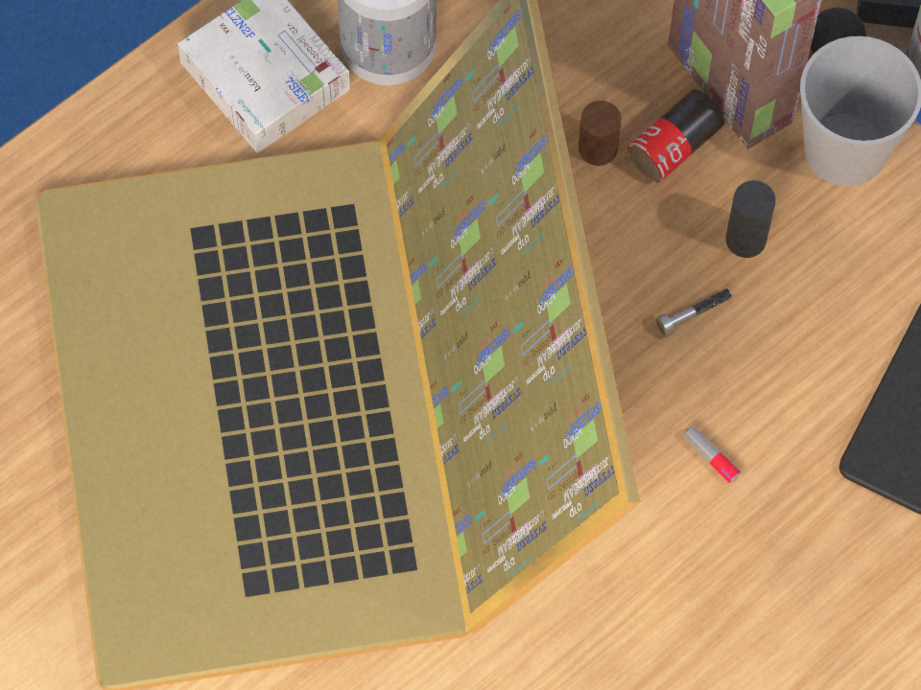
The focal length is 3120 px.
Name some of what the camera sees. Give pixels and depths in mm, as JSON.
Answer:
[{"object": "laptop", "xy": [337, 382], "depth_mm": 2043}]

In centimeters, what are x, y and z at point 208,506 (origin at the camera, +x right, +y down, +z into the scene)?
(-16.2, 10.4, 201.0)

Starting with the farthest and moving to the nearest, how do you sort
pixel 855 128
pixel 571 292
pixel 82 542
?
pixel 855 128
pixel 82 542
pixel 571 292

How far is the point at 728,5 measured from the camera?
6.614 ft

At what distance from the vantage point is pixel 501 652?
1985 mm

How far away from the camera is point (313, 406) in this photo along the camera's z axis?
6.682ft

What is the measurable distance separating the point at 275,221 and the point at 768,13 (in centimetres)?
36.4

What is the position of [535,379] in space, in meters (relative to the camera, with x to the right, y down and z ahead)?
(0.046, 0.021, 1.907)

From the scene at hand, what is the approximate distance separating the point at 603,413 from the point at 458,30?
42.7 cm

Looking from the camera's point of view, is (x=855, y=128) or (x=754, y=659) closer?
(x=754, y=659)

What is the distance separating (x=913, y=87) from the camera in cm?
205.7

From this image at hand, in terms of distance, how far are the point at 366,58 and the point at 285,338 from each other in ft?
0.68

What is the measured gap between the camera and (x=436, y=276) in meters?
2.03

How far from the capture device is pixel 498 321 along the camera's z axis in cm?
195.3

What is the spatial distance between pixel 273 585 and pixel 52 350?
22.6 centimetres

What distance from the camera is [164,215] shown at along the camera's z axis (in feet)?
6.86

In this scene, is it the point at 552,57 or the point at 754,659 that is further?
the point at 552,57

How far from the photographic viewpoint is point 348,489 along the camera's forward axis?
6.608ft
